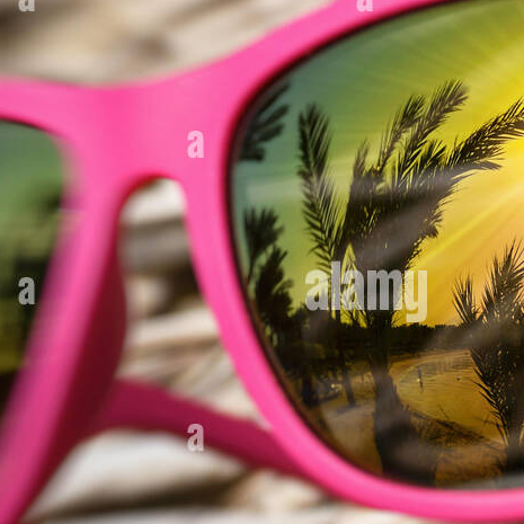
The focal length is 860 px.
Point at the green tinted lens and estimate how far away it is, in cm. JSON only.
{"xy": [498, 230], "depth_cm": 7.8}
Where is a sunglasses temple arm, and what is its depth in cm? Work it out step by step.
Pixel: (181, 424)
Edge pixels: (103, 400), (305, 477)
Span in the image = √((305 − 103)² + (477 − 400)²) = 216 px
Actual span ≈ 2.4 cm
Depth = focal length × actual span ÷ span in the image = 860 × 2.4 ÷ 216 = 9.6 cm
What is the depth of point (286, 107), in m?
0.085
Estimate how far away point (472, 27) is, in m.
0.080
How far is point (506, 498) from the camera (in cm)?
7.8
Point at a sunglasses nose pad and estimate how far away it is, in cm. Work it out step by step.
Pixel: (97, 361)
Edge pixels: (74, 443), (116, 263)
Span in the image = √((116 − 74)² + (443 − 263)²) = 185 px
Actual span ≈ 2.0 cm
Depth = focal length × actual span ÷ span in the image = 860 × 2.0 ÷ 185 = 9.3 cm
